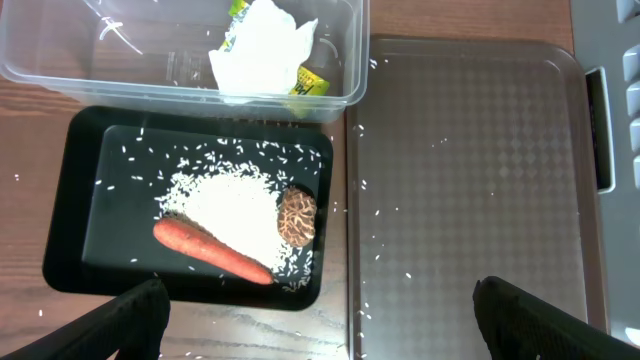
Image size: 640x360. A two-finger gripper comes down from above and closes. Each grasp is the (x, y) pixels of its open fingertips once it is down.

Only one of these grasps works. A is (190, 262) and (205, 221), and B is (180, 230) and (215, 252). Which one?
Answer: A

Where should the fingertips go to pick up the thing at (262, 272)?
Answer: [[208, 271], [228, 233]]

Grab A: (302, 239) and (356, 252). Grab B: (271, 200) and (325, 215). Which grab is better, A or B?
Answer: B

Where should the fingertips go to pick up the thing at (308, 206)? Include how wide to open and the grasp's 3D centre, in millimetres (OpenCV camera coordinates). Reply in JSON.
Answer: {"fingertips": [[268, 215], [324, 216]], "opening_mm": 62, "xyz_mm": [-29, 40, 364]}

